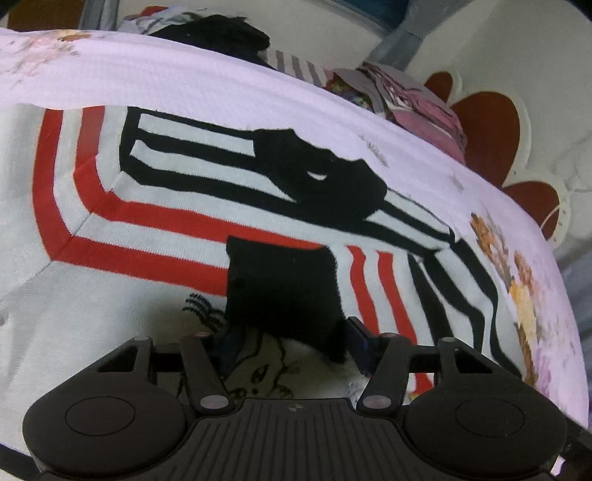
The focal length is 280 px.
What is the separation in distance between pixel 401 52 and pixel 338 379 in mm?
1877

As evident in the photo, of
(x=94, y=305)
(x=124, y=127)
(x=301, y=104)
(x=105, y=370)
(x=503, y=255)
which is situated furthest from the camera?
(x=503, y=255)

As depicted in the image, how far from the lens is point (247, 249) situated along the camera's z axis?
178 mm

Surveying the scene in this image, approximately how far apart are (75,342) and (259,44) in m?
1.272

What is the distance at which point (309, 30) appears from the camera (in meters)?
1.215

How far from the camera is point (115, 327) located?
0.380 ft

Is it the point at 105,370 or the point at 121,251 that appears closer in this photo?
the point at 105,370

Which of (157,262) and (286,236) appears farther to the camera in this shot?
(286,236)

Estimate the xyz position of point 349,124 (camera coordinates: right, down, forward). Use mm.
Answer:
(75, -191, 361)

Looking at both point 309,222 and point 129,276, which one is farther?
point 309,222

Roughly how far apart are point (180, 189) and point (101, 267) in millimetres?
79

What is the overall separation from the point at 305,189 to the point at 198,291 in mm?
132

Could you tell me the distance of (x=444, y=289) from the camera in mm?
245

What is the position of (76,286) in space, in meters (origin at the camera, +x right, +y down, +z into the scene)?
(-0.118, 0.015, 0.113)

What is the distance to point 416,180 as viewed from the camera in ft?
1.201

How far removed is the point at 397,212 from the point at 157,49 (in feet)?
1.303

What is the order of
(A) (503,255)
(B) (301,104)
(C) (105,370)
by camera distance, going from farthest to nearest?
(A) (503,255) → (B) (301,104) → (C) (105,370)

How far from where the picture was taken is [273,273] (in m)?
0.174

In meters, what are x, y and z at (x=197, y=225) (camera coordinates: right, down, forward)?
(-0.064, -0.021, 0.170)

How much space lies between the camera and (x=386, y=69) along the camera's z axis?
974mm

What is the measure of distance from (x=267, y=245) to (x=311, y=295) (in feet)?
0.148

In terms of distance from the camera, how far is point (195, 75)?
0.269 metres

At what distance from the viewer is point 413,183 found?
1.171ft
